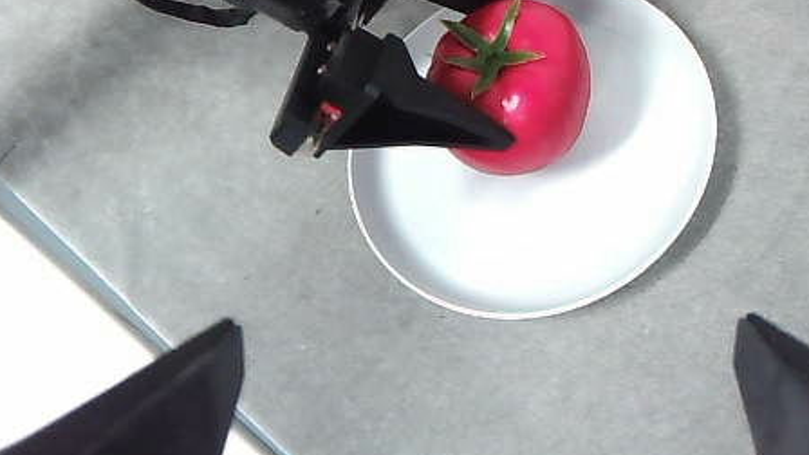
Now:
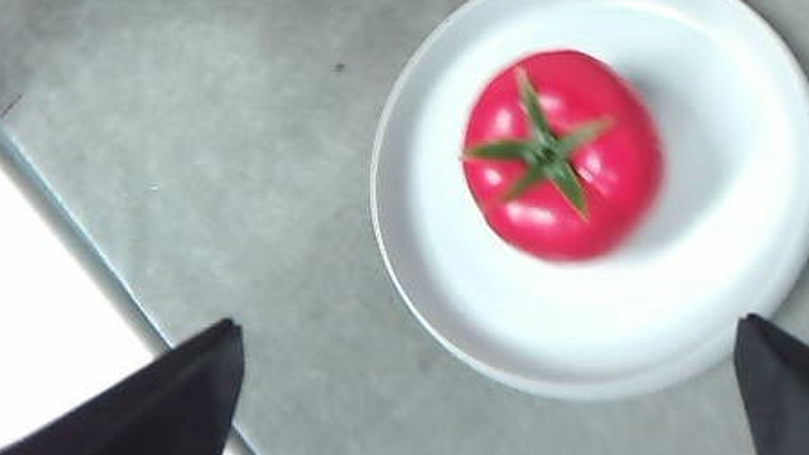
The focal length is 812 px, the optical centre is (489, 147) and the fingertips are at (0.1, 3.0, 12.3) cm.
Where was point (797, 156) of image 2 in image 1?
[693, 109]
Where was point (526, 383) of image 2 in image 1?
[494, 316]
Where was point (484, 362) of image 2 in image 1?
[459, 306]
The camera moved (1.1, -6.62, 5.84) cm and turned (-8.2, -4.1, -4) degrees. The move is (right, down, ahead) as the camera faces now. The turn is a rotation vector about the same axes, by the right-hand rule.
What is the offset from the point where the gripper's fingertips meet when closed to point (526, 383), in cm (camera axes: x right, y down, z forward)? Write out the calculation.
Match in image 1: (494, 316)
Lens distortion: small
Corrected for the turn = (494, 316) rotated by (8.2, 4.1, 4) degrees = (544, 200)
Shift in y = 200 − 383 = -183 px
Pixels from centre = 200 − 147 = 53 px
Depth = (focal length × move down − pixels from centre × move ahead) ÷ shift = (812 × (-6.62) − 53 × 5.84) ÷ (-183) = (-5375.44 − 309.52) ÷ (-183) = -5684.96 ÷ (-183) = 31.1 cm
Right of the camera = (x − centre x) × depth ÷ focal length = (526 − 489) × 31.1 ÷ 812 = 1.4 cm
Down from the camera = (y − centre y) × depth ÷ focal length = (383 − 147) × 31.1 ÷ 812 = 9.0 cm
Offset = (right, down, depth) − fingertips = (1.4, 9.0, 31.1) − (0.1, 3.0, 12.3) = (1.3, 6.0, 18.8) cm
Between the fingers? no
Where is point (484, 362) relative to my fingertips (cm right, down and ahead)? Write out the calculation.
Match in image 1: (459, 306)
Lens distortion: small
Corrected for the turn = (459, 306) rotated by (8.2, 4.1, 4) degrees = (510, 187)
Shift in y = 187 − 362 = -175 px
Pixels from centre = 187 − 147 = 40 px
Depth = (focal length × move down − pixels from centre × move ahead) ÷ shift = (812 × (-6.62) − 40 × 5.84) ÷ (-175) = (-5375.44 − 233.6) ÷ (-175) = -5609.04 ÷ (-175) = 32.1 cm
Right of the camera = (x − centre x) × depth ÷ focal length = (484 − 489) × 32.1 ÷ 812 = -0.2 cm
Down from the camera = (y − centre y) × depth ÷ focal length = (362 − 147) × 32.1 ÷ 812 = 8.5 cm
Offset = (right, down, depth) − fingertips = (-0.2, 8.5, 32.1) − (0.1, 3.0, 12.3) = (-0.3, 5.5, 19.8) cm
Between the fingers? no
